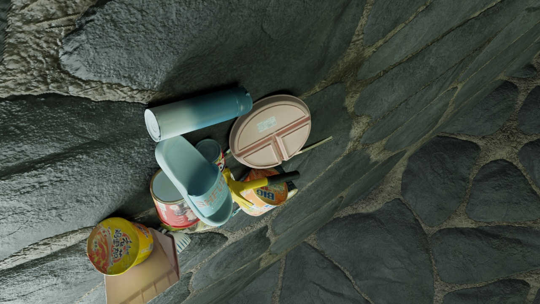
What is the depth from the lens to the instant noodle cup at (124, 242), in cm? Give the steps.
Edges: (86, 246), (153, 246)
Physical size parallel to the image plane ≈ 17.0 cm
Size in the image = 153 - 86 = 67 px
Focal length ≈ 390 px
Depth = focal length × physical size / size in the image = 390 × 17.0 / 67 = 99.0 cm
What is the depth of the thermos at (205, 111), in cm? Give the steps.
Edges: (146, 127), (250, 95)
Physical size parallel to the image plane ≈ 21.6 cm
Size in the image = √((250 - 146)² + (127 - 95)²) = 109 px
Depth = focal length × physical size / size in the image = 390 × 21.6 / 109 = 77.3 cm
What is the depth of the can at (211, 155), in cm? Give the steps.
Edges: (199, 141), (224, 167)
Physical size parallel to the image plane ≈ 8.9 cm
Size in the image = √((224 - 199)² + (167 - 141)²) = 36 px
Depth = focal length × physical size / size in the image = 390 × 8.9 / 36 = 96.4 cm
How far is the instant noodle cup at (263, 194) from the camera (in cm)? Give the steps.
Edges: (257, 168), (257, 216)
Physical size parallel to the image plane ≈ 15.4 cm
Size in the image = 216 - 168 = 48 px
Depth = focal length × physical size / size in the image = 390 × 15.4 / 48 = 125.1 cm
